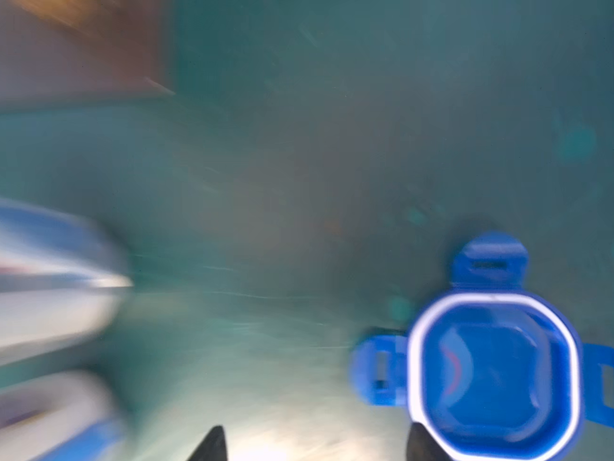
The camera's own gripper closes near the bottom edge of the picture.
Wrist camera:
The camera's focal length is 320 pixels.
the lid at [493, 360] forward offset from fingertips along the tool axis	69 mm
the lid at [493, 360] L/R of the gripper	right
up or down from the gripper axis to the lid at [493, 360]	down
